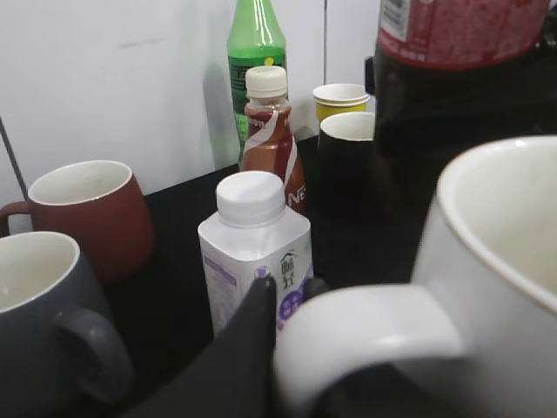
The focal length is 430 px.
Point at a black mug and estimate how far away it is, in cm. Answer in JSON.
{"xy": [349, 165], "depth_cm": 40.1}
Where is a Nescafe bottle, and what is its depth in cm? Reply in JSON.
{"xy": [270, 139], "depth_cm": 33.2}
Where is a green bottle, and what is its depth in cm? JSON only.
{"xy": [255, 52], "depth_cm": 41.7}
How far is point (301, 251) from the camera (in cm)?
25.4
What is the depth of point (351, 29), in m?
0.598
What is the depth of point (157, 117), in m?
0.465
